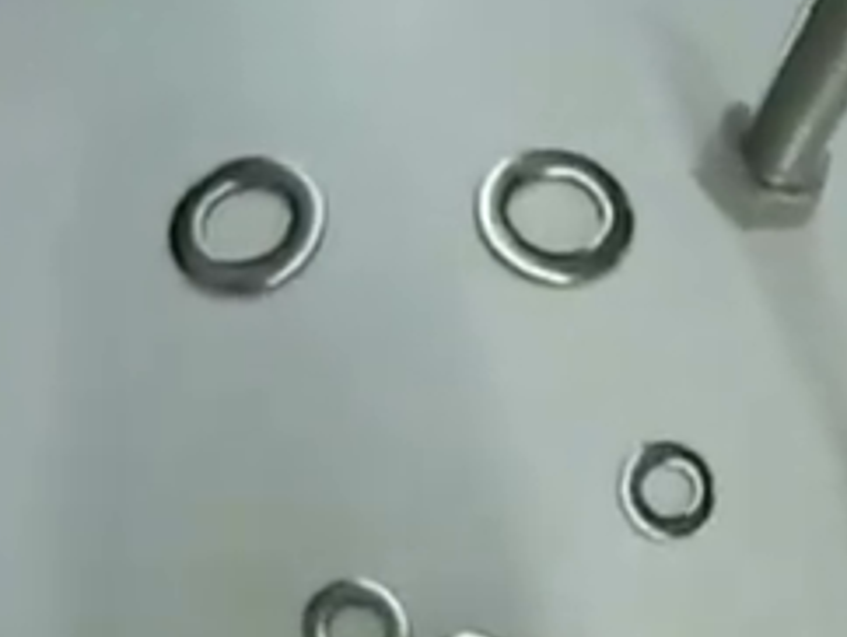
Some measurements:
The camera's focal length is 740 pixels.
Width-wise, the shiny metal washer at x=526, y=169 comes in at 3.5 cm.
